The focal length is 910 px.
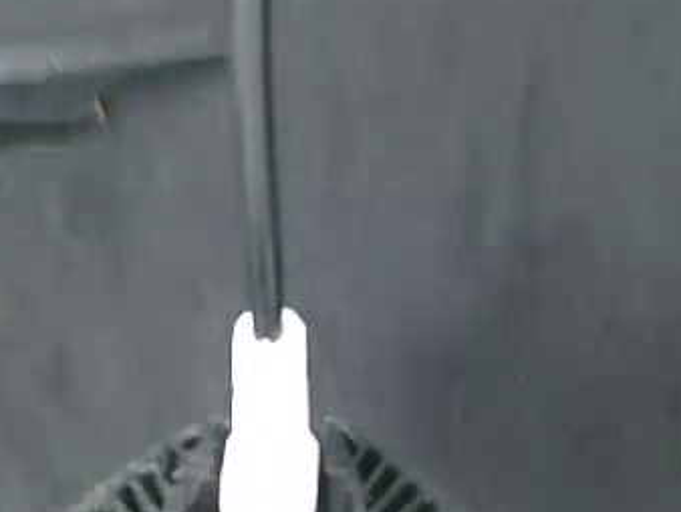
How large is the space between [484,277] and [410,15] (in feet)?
0.165

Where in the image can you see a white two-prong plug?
(266, 434)

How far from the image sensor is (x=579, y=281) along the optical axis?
0.164m

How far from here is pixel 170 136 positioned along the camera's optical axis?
0.173 m

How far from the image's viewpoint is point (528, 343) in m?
0.163

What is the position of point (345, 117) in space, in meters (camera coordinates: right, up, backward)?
(0.001, 0.025, -0.171)

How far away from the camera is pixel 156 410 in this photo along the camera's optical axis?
166 mm

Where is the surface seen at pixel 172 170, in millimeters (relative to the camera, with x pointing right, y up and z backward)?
(-31, 16, -172)

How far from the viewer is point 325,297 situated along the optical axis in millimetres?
167

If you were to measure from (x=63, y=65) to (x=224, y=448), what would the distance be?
8.9 centimetres

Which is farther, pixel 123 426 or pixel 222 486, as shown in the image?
pixel 123 426

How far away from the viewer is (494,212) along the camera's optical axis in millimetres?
167

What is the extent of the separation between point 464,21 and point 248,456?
0.309 feet

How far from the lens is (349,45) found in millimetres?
173

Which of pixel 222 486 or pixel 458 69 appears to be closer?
pixel 222 486

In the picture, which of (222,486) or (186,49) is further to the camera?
(186,49)

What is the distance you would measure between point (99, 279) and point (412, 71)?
69 mm

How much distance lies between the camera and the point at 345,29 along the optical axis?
0.568 ft
